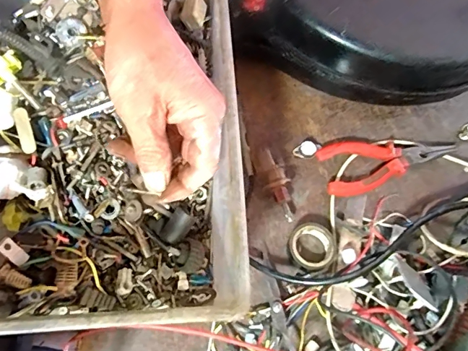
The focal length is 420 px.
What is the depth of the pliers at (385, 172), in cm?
43.3
